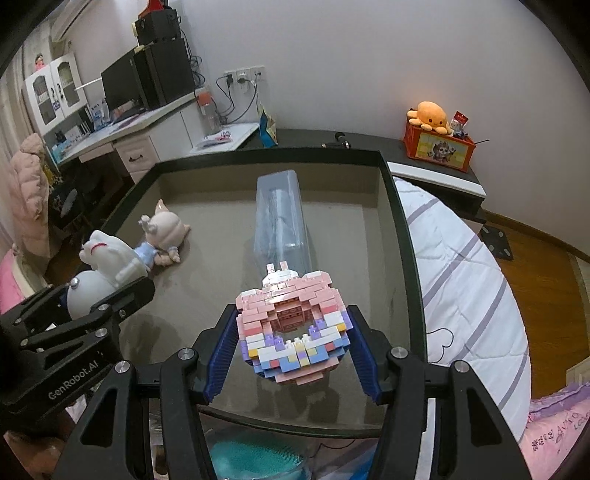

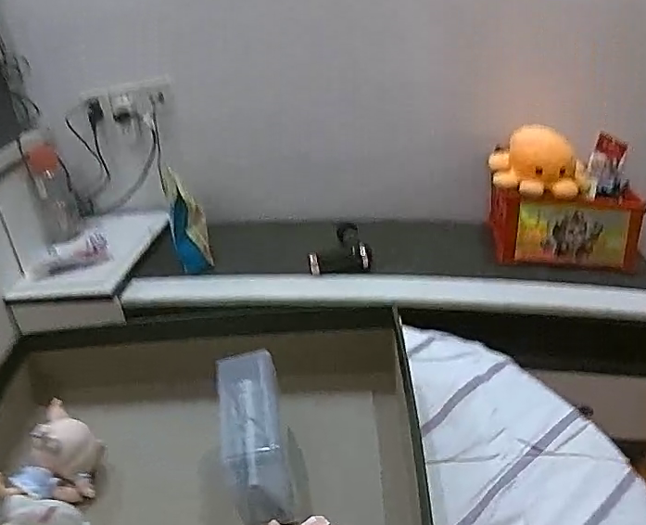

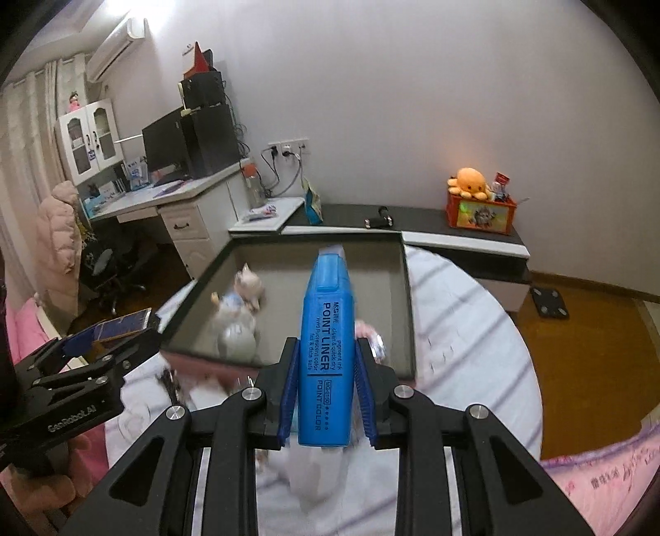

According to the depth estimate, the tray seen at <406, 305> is 0.264 m from the camera.
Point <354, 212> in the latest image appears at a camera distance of 1.270 m.
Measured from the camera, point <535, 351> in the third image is 0.886 m away.
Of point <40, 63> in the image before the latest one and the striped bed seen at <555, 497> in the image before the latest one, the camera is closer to the striped bed seen at <555, 497> in the image before the latest one.
